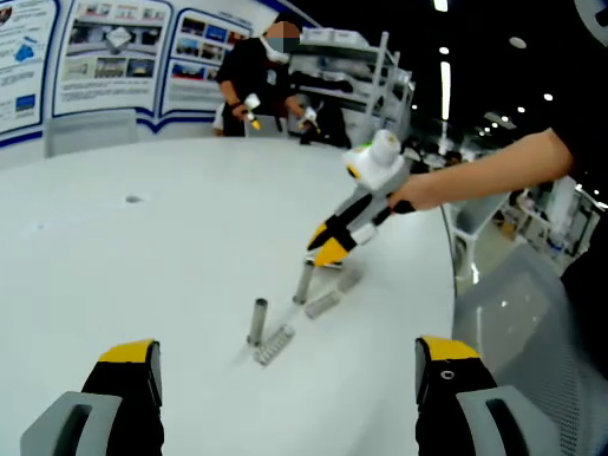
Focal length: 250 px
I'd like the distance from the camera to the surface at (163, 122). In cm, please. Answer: about 188.4 centimetres
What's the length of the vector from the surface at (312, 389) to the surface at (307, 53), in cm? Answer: about 345.5 centimetres
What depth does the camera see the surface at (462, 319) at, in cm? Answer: about 33.1 centimetres
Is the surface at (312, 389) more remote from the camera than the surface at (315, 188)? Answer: no
